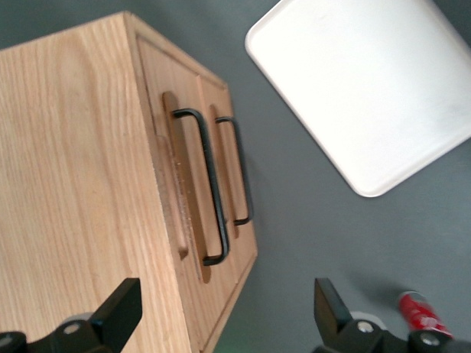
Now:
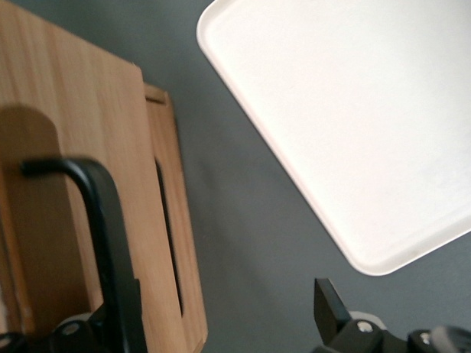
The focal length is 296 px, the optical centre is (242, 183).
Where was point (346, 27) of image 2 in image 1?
[344, 34]
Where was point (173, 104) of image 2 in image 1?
[229, 90]
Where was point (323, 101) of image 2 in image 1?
[331, 83]
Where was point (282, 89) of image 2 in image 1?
[304, 76]
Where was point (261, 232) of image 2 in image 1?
[293, 174]
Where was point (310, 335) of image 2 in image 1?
[328, 244]
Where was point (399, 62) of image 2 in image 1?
[380, 55]
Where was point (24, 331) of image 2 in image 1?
on the gripper
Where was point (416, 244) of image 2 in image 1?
[397, 175]
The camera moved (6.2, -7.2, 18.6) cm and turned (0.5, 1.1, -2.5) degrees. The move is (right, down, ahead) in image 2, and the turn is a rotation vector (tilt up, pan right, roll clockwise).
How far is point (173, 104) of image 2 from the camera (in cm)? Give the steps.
In image 1: (229, 90)
Lens distortion: small
Without the rotation = (229, 90) rotated by (-0.5, -1.1, 2.5) degrees = (227, 92)
Shift in x = 227 - 173 = 54 px
Pixels from centre = 227 - 242 = -15 px
Depth = (focal length * move right - pixels from centre * move ahead) / shift = (296 * 6.2 - (-15) * 18.6) / 54 = (1835.2 - (-279)) / 54 = 2114.2 / 54 = 39.2 cm
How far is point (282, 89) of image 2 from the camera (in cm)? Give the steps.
In image 1: (304, 76)
Lens distortion: small
Without the rotation = (304, 76) rotated by (-0.5, -1.1, 2.5) degrees = (302, 82)
Shift in x = 302 - 282 = 20 px
Pixels from centre = 302 - 242 = 60 px
Depth = (focal length * move right - pixels from centre * move ahead) / shift = (296 * 6.2 - 60 * 18.6) / 20 = (1835.2 - 1116) / 20 = 719.2 / 20 = 36.0 cm
